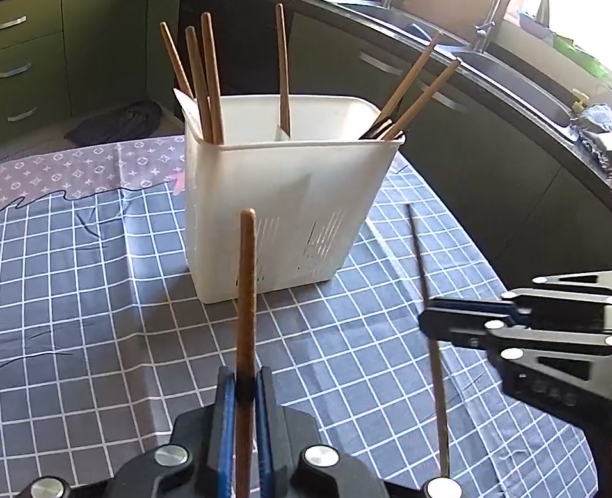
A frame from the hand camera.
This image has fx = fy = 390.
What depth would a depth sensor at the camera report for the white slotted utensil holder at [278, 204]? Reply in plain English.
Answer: The white slotted utensil holder at [278, 204] lies at roughly 0.258 meters from the camera.
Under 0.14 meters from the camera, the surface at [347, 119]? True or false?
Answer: false
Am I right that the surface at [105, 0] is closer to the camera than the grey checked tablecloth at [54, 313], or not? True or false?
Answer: false
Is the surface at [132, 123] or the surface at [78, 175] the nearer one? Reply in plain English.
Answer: Of the surface at [132, 123] and the surface at [78, 175], nearest the camera position is the surface at [78, 175].
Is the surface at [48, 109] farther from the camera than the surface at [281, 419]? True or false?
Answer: true
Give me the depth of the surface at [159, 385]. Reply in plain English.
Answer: The picture puts the surface at [159, 385] at a depth of 0.260 meters.
